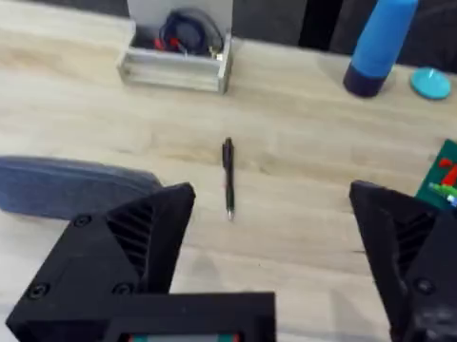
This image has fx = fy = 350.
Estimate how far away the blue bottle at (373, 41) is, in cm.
56.8
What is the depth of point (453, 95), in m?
0.694
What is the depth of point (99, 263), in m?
0.119
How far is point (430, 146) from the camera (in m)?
0.619
